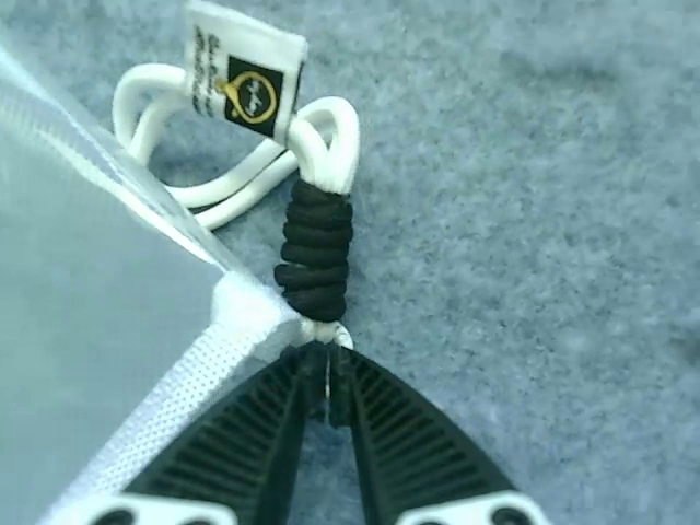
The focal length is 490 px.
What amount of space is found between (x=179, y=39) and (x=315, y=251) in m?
0.083

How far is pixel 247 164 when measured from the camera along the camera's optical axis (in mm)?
137

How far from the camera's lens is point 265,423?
0.096m

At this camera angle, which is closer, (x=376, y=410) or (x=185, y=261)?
(x=376, y=410)

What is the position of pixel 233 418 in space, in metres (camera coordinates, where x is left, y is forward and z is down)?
(0.025, 0.097, 0.030)

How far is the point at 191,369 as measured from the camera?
105 millimetres

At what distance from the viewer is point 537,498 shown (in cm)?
12.8

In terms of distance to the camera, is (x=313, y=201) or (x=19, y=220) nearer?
(x=313, y=201)

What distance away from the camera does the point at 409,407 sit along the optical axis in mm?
102

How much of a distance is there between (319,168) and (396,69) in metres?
0.050

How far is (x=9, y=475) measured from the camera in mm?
129

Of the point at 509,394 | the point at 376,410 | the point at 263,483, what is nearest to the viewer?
the point at 263,483

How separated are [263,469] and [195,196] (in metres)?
0.081

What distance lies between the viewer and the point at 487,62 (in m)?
0.146

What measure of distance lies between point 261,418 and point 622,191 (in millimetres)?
114

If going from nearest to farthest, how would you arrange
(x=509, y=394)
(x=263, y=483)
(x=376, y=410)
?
1. (x=263, y=483)
2. (x=376, y=410)
3. (x=509, y=394)

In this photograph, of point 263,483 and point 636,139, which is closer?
point 263,483

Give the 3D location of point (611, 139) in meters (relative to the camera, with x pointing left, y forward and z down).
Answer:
(-0.071, 0.142, -0.036)

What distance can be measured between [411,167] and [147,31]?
8.9cm

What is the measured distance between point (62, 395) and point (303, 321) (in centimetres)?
7.1

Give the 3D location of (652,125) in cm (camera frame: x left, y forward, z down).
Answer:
(-8.3, 14.3, -4.0)

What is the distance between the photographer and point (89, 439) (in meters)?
0.131

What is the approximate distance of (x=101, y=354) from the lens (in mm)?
134
